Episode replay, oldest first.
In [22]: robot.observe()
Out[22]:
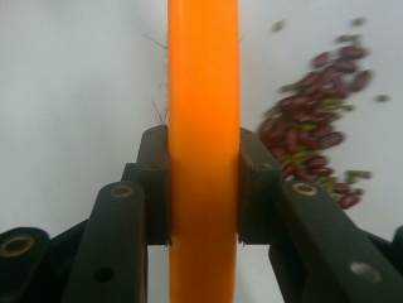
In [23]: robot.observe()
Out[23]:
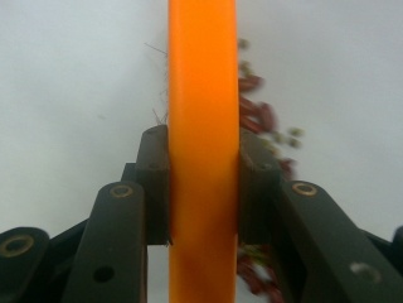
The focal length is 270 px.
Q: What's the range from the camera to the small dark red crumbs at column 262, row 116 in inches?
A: 5.8 inches
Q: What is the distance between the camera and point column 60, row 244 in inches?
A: 2.5 inches
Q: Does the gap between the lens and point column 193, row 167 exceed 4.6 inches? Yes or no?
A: No
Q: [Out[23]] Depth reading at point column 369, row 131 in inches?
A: 5.7 inches
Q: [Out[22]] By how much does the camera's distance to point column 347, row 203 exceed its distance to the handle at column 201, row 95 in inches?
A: 4.1 inches
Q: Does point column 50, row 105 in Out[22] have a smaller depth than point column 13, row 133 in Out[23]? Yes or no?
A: No
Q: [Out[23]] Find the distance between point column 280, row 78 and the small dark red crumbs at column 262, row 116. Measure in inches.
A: 0.9 inches
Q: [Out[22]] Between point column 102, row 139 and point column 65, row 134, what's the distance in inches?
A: 1.2 inches
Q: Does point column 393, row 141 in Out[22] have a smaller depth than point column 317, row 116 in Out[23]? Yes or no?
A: No
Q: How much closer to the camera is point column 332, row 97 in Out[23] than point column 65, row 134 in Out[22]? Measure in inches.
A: 1.8 inches
